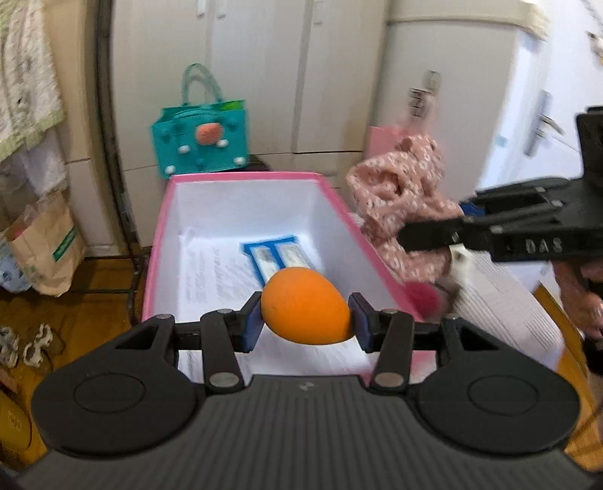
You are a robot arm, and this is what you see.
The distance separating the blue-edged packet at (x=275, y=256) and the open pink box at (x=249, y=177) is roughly 11.2 cm.
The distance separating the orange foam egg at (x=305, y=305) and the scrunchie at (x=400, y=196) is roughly 8.4 cm.
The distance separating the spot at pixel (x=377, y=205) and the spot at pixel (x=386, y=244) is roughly 2.8 cm.
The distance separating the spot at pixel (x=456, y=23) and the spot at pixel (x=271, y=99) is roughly 73.4 cm.
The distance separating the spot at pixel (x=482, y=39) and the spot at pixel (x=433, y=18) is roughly 25.8 cm.
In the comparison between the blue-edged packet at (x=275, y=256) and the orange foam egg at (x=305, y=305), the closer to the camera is the orange foam egg.
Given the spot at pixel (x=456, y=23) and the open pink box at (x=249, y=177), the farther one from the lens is the spot at pixel (x=456, y=23).
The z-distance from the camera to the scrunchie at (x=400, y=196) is 15.8 cm.
